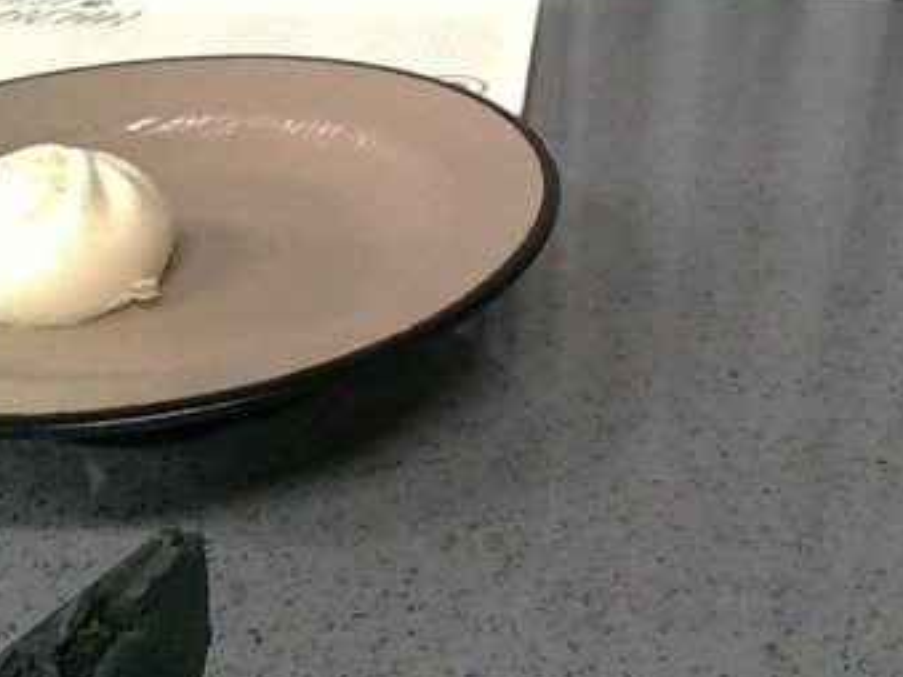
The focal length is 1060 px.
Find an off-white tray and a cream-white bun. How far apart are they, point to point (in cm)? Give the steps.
Off-white tray: pixel (259, 22), depth ~ 60.9 cm
Cream-white bun: pixel (59, 233), depth ~ 26.2 cm
Offset in the image plane ~ 15.6 cm
Depth offset = 60.9 - 26.2 = 34.7 cm
Straight-line distance = sqrt(offset in the image plane**2 + depth offset**2) = sqrt(15.6**2 + 34.7**2) = 38.0 cm
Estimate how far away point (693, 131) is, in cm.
47.8
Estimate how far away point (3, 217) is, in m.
0.263
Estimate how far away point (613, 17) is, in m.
0.648
